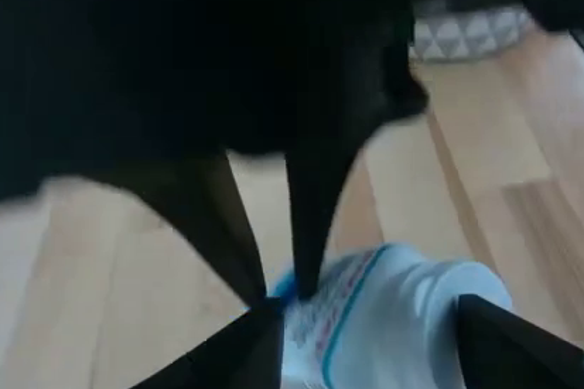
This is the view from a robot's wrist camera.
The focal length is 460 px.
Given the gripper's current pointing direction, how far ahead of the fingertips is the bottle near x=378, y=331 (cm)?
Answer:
0.6 cm
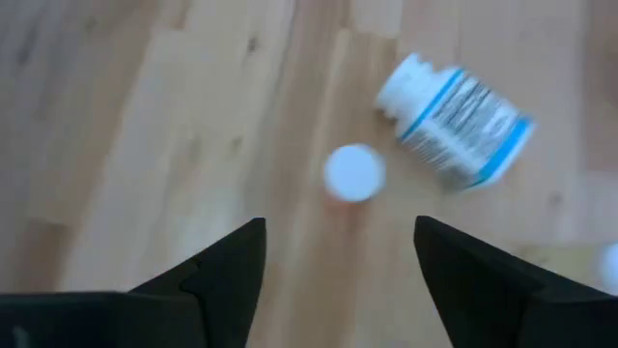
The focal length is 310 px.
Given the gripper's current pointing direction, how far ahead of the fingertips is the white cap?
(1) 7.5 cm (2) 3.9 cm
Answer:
(2) 3.9 cm
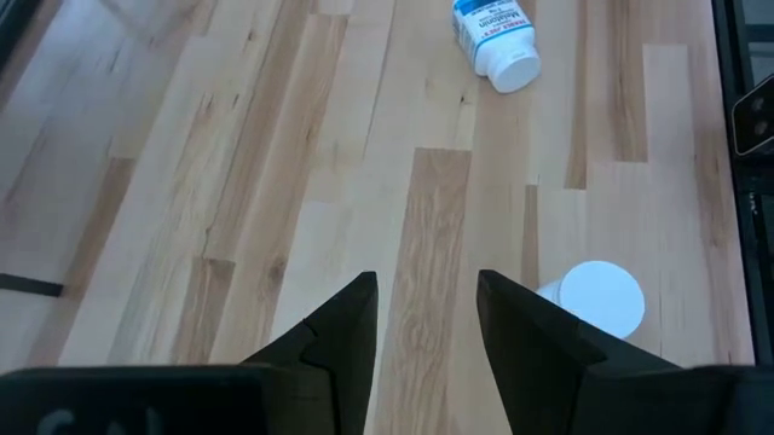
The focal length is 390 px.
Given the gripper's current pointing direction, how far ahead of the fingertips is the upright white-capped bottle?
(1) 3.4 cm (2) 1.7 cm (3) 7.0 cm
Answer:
(3) 7.0 cm
